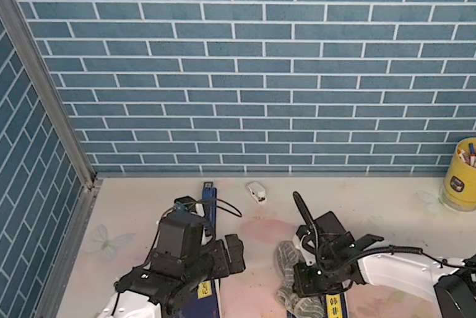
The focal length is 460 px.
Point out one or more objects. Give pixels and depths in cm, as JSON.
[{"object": "yellow pen holder cup", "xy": [471, 180], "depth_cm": 108.7}]
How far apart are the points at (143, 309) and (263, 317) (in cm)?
44.0
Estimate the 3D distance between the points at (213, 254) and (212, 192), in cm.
43.2
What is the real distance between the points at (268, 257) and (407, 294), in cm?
44.5
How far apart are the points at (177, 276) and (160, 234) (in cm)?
6.4
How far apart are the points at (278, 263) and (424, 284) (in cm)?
47.1
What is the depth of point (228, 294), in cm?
100.4
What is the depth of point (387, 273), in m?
0.683
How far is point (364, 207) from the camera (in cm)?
117.2
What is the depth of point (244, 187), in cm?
119.5
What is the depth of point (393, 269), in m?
0.666
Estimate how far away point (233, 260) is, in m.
0.783
